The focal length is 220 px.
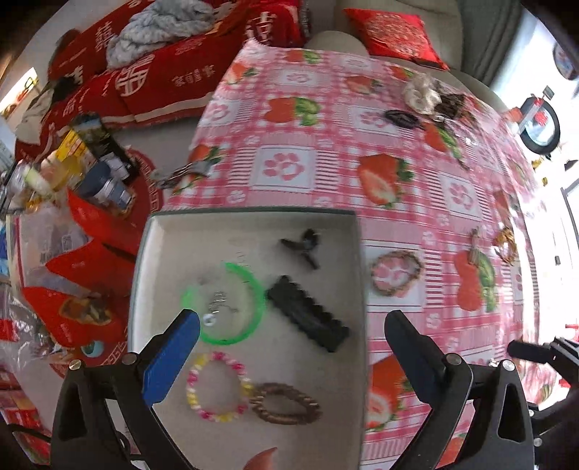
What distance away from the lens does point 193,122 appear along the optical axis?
100.0 centimetres

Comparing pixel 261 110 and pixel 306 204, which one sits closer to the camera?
pixel 306 204

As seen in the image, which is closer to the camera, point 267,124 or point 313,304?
point 313,304

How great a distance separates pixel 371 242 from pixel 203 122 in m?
0.303

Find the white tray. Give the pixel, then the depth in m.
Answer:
(253, 217), 0.207 m

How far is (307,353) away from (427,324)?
0.130 meters

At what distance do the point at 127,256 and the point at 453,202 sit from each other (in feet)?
1.828

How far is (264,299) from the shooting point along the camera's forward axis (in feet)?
0.639

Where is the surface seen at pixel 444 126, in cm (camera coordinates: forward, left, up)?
(30.1, -28.7, 22.8)

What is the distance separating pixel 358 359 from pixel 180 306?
6.84 inches

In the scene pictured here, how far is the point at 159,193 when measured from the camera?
0.480 meters

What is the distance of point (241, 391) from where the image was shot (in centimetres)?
16.5

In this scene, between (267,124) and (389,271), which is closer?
(389,271)

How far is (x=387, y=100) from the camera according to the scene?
1.038 feet

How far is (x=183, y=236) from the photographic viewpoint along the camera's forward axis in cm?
22.0

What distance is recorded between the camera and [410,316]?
196 mm

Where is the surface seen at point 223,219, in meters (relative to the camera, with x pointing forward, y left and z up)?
(0.208, 0.066, 0.027)

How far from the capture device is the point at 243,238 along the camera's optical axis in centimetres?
21.8
